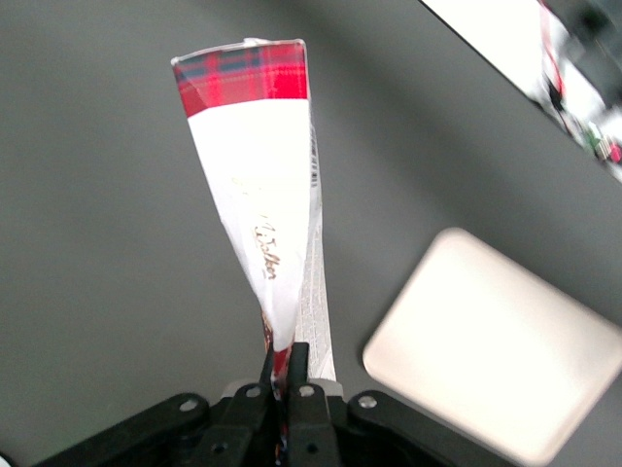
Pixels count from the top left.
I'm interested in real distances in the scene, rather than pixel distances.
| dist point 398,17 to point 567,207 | 38.2 centimetres |
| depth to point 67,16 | 50.8 centimetres |
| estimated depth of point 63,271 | 56.0 centimetres |
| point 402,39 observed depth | 53.3 centimetres |
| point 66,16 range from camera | 50.8 centimetres |
